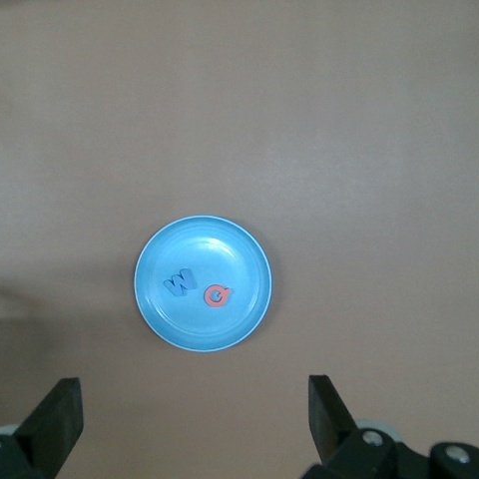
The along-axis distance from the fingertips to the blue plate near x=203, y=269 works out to 41 centimeters.
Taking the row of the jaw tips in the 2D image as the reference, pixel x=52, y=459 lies below it.
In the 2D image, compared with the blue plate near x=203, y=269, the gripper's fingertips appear lower.
